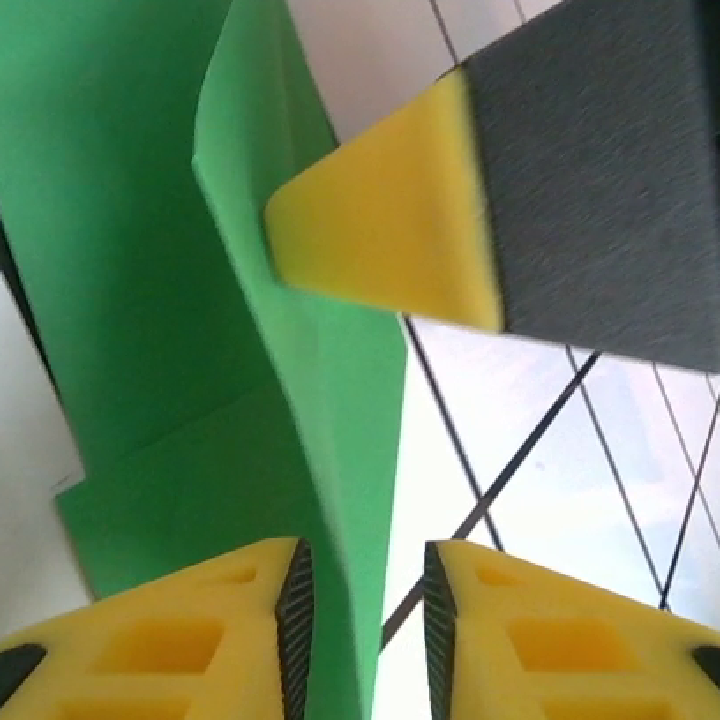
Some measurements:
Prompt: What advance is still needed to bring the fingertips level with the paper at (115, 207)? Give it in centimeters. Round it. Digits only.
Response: 5

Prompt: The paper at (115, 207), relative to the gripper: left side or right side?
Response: left

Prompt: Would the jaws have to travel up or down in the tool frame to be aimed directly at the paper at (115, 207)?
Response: up

